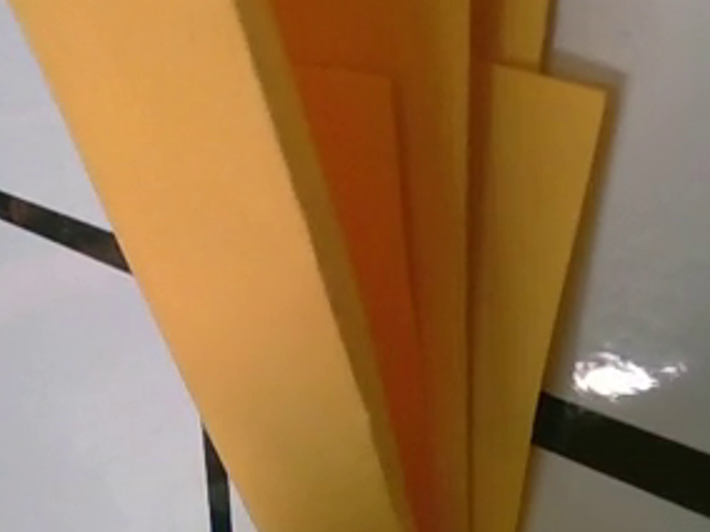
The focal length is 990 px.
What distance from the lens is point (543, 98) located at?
58 mm

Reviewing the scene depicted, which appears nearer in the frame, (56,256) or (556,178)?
(556,178)

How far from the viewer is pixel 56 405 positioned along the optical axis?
0.127 meters

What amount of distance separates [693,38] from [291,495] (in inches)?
1.85

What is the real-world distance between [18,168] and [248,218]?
6.2 centimetres

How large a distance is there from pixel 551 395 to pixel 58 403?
0.080 m

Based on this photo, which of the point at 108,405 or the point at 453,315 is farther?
the point at 108,405

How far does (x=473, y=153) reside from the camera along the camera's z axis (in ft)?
0.205

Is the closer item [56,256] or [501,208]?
[501,208]

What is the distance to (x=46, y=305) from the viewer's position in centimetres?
12.1

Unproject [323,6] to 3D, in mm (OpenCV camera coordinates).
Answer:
(-2, -17, 65)

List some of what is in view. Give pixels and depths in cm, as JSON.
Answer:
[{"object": "folded layers", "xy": [376, 78], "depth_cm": 6.4}]

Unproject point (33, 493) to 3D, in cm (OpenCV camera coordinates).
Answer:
(-4.8, 3.4, 14.2)

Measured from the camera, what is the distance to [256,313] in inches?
2.82

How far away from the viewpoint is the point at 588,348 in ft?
0.204

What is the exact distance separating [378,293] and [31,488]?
0.309 ft

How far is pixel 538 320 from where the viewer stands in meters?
0.063

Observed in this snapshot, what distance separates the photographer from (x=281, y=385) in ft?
0.242
